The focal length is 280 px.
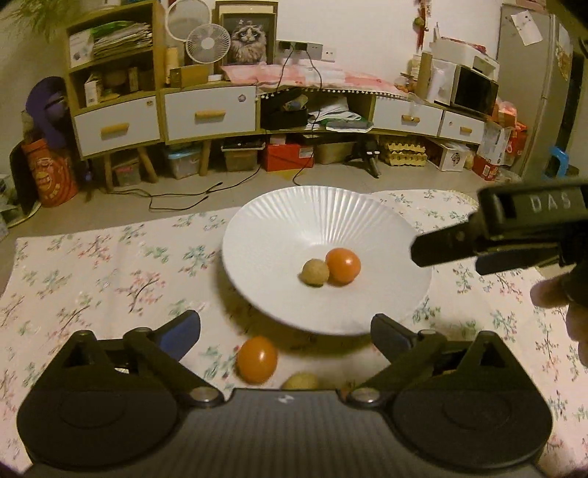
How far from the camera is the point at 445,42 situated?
3.276 ft

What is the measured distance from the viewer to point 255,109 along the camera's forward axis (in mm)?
975

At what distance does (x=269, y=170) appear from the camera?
1.175 m

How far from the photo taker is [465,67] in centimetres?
96.4

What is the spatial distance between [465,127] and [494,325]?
5.169 feet

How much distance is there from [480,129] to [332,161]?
3.533 feet

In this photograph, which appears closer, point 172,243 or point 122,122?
point 172,243

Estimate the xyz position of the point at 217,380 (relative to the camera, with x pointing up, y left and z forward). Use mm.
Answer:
(-100, 53, 191)

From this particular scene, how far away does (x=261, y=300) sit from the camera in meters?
0.209

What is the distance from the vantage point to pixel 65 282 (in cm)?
24.1

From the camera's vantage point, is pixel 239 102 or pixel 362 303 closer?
pixel 362 303

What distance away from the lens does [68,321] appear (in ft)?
0.680

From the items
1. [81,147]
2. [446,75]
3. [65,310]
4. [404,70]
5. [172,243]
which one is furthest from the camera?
[404,70]

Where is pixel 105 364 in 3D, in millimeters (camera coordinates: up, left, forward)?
(-33, 53, 62)

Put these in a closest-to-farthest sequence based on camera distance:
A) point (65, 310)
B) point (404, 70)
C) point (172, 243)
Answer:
point (65, 310) → point (172, 243) → point (404, 70)

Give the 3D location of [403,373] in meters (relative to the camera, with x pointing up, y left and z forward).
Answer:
(-0.035, -0.034, 0.068)

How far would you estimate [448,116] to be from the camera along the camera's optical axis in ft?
3.920

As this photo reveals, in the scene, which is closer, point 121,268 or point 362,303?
point 362,303

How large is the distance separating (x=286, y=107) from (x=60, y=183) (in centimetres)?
106.4

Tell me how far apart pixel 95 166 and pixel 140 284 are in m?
1.085

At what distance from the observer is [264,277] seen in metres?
0.245

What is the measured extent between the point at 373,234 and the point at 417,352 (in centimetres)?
24.0

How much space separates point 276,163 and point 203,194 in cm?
35.6
